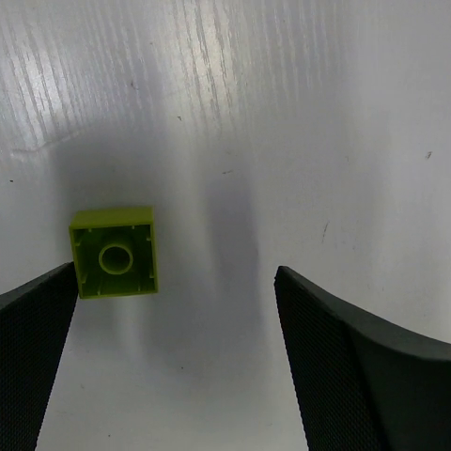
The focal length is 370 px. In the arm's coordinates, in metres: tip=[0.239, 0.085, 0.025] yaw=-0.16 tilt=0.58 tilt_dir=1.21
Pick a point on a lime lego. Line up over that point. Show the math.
Lime lego: pixel (114, 252)
Spot straight below the gripper: (171, 256)
Gap right in the image ≈ -0.024 m
Gap up in the image ≈ 0.009 m
Image right, in the arm's axes = (cos(yaw), sin(yaw)) = (cos(-0.16), sin(-0.16)) = (0.987, -0.159)
Image up, in the arm's axes = (-sin(yaw), cos(yaw)) = (0.159, 0.987)
Move = gap right * image right + gap up * image up = -0.024 * (0.987, -0.159) + 0.009 * (0.159, 0.987) = (-0.022, 0.013) m
Target = tip + move = (0.239, 0.085) + (-0.022, 0.013) = (0.217, 0.098) m
Length of the move = sqrt((-0.022)^2 + 0.013^2) = 0.026 m
Lined up before moving (within 0.02 m)? 0.026 >= 0.02, so no
